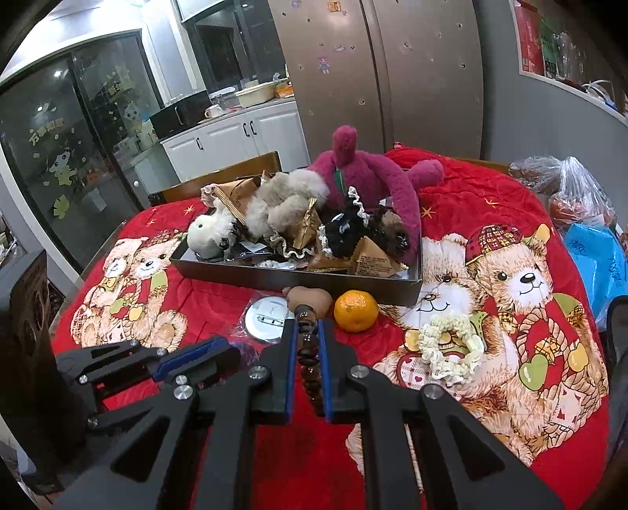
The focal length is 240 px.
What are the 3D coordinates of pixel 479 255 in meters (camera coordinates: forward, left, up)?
(0.229, -0.200, 0.008)

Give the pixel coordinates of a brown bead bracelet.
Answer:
[308, 353]

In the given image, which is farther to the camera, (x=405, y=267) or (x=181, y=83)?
(x=181, y=83)

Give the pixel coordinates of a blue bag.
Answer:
(597, 263)

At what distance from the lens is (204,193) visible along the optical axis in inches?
13.00

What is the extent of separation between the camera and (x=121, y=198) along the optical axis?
150.8 centimetres

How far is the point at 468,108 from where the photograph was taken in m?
0.737

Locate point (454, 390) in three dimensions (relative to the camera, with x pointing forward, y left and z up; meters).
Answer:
(0.151, -0.121, -0.106)

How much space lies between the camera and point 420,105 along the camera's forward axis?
0.816m

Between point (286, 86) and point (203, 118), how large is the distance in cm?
73.5

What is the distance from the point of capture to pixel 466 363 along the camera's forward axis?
15.5cm

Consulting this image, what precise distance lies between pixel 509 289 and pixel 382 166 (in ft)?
0.645

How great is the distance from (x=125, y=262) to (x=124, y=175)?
1.629m

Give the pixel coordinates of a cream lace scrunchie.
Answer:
(448,345)

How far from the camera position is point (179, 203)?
1.685 feet

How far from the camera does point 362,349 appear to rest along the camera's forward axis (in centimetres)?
20.1

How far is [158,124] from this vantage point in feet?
4.916

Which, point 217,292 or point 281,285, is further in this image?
point 217,292

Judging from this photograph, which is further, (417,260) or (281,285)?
(281,285)

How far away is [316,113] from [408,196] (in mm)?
981
